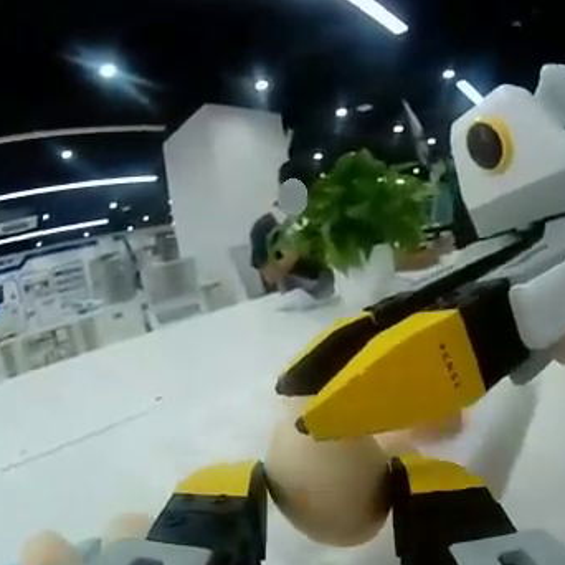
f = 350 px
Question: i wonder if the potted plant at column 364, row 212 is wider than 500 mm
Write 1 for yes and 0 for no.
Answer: 0

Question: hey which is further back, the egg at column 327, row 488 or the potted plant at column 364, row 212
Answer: the potted plant

